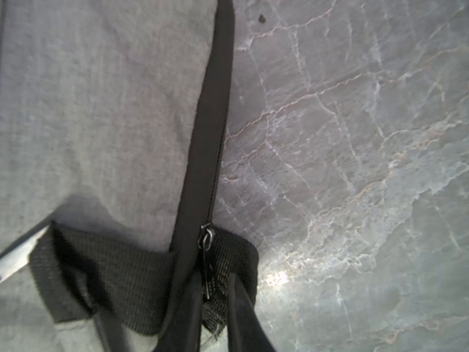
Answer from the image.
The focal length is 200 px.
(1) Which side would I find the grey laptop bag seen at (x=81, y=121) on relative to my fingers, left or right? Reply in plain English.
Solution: With respect to the fingers, the grey laptop bag seen at (x=81, y=121) is located on the left.
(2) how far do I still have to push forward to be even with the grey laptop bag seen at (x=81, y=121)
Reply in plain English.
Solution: Counting only the direction the gripper points, the grey laptop bag seen at (x=81, y=121) is ahead of the jaw tips by 11 millimetres.
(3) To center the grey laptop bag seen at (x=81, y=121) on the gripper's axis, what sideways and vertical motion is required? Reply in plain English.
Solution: To center the grey laptop bag seen at (x=81, y=121) on the tool axis, the gripper moves 49 millimetres left and 71 millimetres up.
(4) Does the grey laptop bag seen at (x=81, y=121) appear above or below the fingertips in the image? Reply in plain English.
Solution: The grey laptop bag seen at (x=81, y=121) appears above the fingertips in the image.
